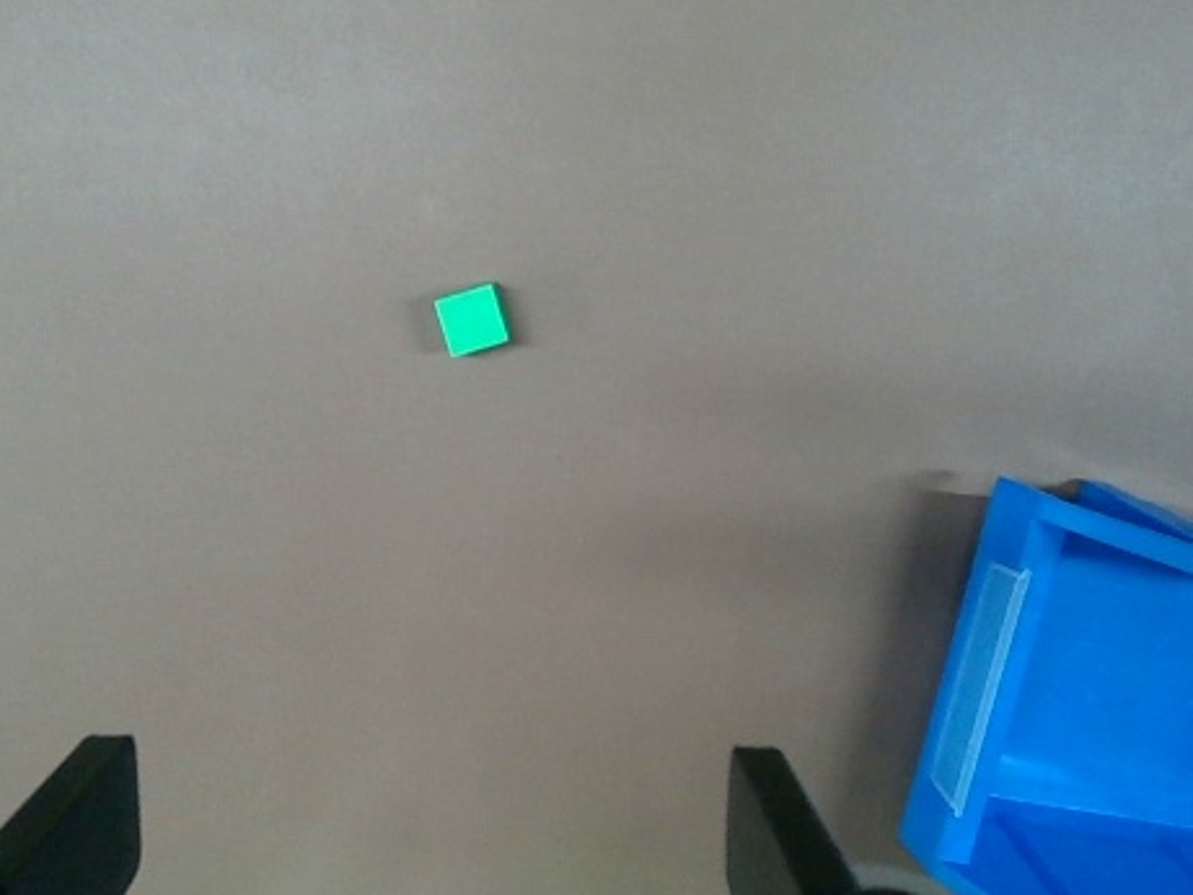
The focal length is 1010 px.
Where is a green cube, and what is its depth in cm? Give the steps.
Pixel: (469, 316)
Edge pixels: (443, 328), (503, 312)
Size in pixels = √((503 - 443)² + (328 - 312)²) = 62 px
True size ≈ 3.6 cm
Depth = focal length × true size / size in pixels = 1010 × 3.6 / 62 = 58.6 cm
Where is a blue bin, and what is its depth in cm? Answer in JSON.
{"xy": [1119, 769], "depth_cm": 64.0}
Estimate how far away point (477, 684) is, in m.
0.661
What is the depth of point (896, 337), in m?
0.603
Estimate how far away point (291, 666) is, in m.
0.665
